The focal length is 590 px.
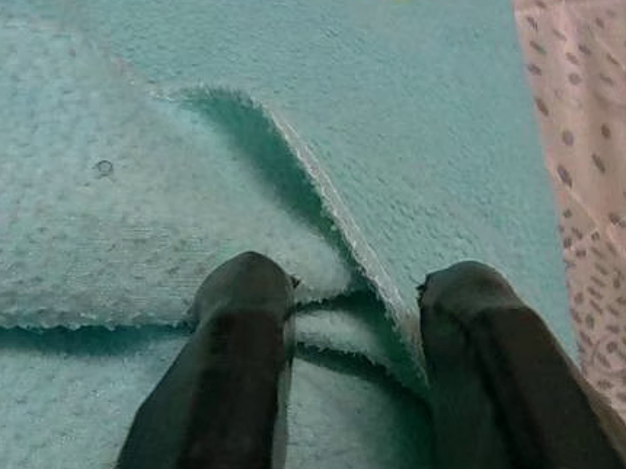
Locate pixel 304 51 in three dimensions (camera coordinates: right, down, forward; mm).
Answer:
(-2, -48, 158)

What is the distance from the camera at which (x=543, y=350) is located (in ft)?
0.23

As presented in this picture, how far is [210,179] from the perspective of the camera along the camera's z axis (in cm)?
10.8

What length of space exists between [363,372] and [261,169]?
1.67 inches

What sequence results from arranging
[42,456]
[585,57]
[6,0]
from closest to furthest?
[42,456], [6,0], [585,57]

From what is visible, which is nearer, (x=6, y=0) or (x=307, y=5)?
(x=6, y=0)

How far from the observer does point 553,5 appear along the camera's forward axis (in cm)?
26.4

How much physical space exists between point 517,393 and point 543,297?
8.7cm

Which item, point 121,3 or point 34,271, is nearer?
point 34,271

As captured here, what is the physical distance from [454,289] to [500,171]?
0.08 metres

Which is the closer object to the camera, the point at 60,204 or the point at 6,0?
the point at 60,204

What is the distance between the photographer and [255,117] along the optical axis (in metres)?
0.12

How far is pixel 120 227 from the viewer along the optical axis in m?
0.09

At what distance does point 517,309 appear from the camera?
82mm

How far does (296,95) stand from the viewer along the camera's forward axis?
146mm

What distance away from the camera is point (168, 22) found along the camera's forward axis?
14.4 cm

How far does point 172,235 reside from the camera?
0.10 metres

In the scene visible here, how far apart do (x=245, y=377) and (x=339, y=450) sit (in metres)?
0.03

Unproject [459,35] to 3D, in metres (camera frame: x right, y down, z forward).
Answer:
(0.049, -0.066, 0.202)

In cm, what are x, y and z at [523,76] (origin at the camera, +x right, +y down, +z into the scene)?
(7.2, -5.4, 20.5)

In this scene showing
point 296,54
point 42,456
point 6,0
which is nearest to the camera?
point 42,456

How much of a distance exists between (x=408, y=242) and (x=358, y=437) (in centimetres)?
4.5

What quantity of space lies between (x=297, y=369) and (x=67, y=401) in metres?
0.04
